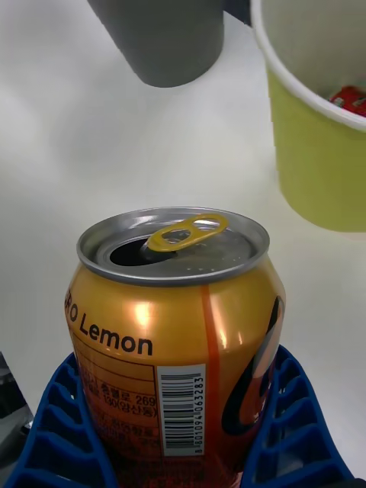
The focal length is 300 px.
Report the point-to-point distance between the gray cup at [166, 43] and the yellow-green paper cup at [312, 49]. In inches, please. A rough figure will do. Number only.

8

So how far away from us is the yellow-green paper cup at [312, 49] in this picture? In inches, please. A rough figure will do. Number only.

11

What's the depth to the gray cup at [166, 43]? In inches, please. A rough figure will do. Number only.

15

